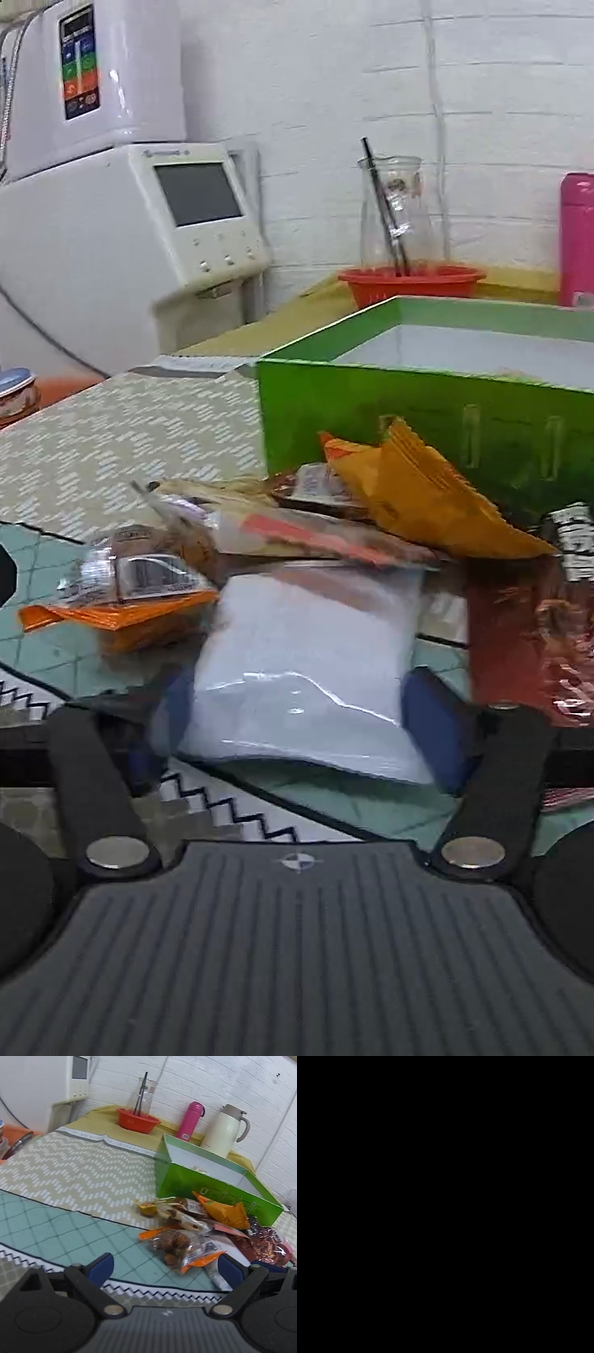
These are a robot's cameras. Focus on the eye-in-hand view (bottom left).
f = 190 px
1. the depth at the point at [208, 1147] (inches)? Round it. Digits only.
30
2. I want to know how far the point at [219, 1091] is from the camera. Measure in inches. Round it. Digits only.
27
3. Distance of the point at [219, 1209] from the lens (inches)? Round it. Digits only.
10
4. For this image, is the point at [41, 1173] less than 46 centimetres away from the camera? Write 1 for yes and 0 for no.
1
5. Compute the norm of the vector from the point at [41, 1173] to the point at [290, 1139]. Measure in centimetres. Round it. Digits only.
115
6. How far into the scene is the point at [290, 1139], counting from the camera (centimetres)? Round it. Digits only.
78
